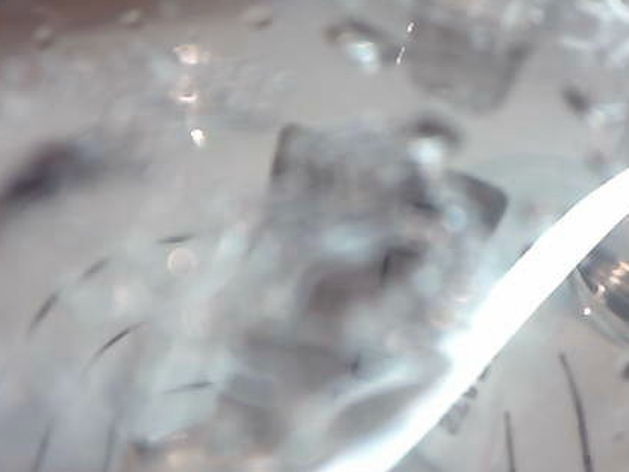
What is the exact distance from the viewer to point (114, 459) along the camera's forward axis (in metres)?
0.16

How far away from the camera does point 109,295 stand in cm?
20.0

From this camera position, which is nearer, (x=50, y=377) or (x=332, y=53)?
(x=50, y=377)

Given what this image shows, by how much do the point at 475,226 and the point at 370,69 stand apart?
0.369ft

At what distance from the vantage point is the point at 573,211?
26.7 centimetres

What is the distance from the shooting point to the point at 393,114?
0.30 m

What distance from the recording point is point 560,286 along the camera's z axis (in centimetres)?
23.0

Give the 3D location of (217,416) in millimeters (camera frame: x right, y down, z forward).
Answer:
(-24, 45, 173)

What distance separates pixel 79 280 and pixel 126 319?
0.068 ft

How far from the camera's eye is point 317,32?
13.60 inches

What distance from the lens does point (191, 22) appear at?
1.089 feet

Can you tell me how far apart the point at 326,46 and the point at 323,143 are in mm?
83

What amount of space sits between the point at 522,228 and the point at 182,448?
150 millimetres

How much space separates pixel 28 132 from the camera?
25.3 cm

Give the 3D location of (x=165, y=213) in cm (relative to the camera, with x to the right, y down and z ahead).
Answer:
(-4.9, -0.7, 23.1)

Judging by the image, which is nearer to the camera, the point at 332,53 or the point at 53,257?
the point at 53,257

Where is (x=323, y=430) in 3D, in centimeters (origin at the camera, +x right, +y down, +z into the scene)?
(0.2, 5.0, 17.4)

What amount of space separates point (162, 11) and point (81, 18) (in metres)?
0.04

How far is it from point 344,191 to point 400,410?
3.79 inches

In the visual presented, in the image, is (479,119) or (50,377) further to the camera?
(479,119)

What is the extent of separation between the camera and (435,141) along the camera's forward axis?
28.9 cm
